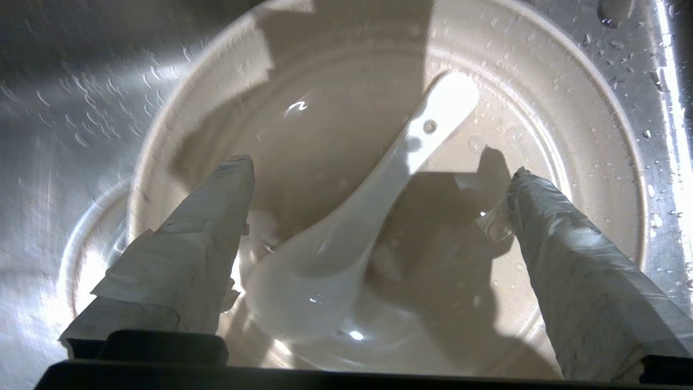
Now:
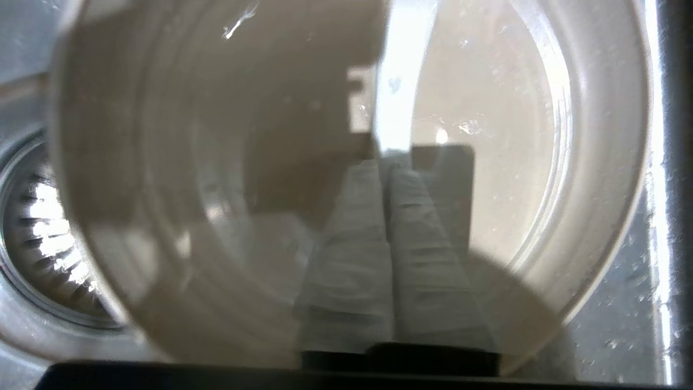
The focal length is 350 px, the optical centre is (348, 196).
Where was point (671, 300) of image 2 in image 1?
out of view
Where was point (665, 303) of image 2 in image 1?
out of view
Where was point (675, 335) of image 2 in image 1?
out of view
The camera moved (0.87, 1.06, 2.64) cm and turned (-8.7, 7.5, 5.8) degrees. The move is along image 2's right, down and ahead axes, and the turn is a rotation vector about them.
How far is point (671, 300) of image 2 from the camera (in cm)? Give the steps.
In image 1: out of view, so can't triangulate
Depth ≈ 18.7 cm
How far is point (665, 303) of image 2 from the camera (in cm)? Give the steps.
In image 1: out of view, so can't triangulate
Depth ≈ 18.7 cm
